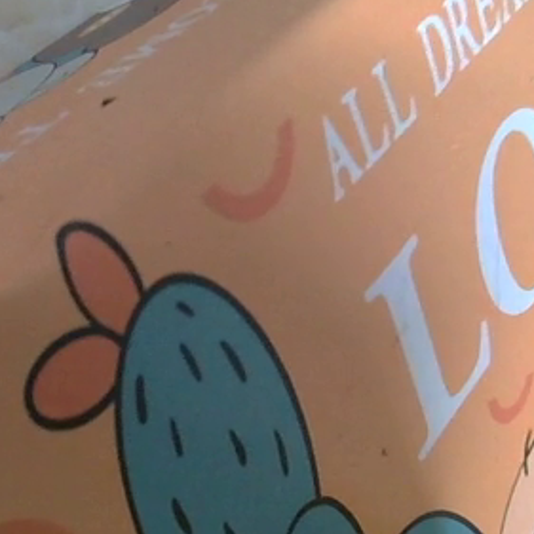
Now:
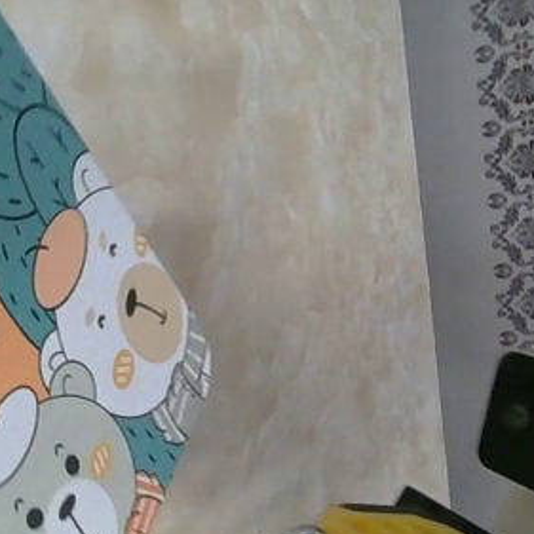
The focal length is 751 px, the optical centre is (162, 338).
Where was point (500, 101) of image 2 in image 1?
out of view
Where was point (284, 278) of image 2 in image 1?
out of view
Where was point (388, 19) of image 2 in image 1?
out of view
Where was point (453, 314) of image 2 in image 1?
out of view
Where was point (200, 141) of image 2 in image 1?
out of view
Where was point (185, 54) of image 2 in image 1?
out of view
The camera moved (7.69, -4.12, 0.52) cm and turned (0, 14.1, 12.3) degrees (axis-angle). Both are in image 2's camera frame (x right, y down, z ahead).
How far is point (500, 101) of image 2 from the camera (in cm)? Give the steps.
In image 1: out of view, so can't triangulate
Depth by eye ≈ 60.4 cm
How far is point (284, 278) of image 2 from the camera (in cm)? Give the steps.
In image 1: out of view, so can't triangulate
Depth by eye ≈ 39.4 cm
